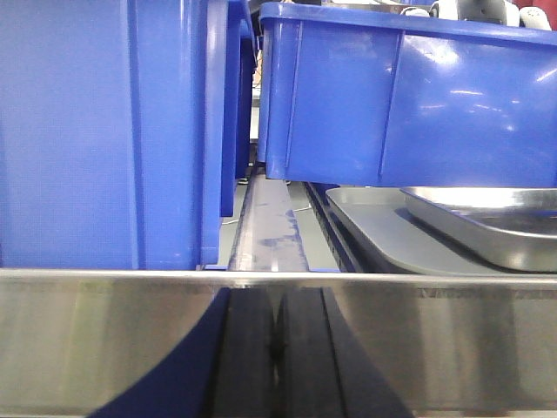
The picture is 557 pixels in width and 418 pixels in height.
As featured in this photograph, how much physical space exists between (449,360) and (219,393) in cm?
15.1

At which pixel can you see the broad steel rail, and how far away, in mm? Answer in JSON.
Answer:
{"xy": [105, 340], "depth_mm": 200}

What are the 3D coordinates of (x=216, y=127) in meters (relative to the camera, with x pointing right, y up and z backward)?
(-0.030, 0.036, -0.248)

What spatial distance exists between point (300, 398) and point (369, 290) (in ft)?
0.485

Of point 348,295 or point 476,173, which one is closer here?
point 348,295

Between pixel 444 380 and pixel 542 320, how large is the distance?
64 millimetres

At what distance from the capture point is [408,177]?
47.5cm

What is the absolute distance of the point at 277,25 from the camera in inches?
16.97

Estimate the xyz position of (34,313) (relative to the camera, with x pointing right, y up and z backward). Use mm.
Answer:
(-112, -59, -207)

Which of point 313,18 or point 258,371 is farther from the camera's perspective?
point 313,18

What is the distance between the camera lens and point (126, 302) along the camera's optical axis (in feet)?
0.668

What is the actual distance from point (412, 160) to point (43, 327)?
0.388 meters

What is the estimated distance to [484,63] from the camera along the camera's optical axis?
17.77 inches

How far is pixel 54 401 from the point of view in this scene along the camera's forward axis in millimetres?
205

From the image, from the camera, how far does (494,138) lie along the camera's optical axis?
476 mm

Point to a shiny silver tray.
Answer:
(496, 230)

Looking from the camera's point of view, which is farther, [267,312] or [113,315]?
[113,315]

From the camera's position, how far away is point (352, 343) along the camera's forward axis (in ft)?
0.282

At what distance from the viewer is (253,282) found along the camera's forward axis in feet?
0.723

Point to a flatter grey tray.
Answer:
(374, 230)
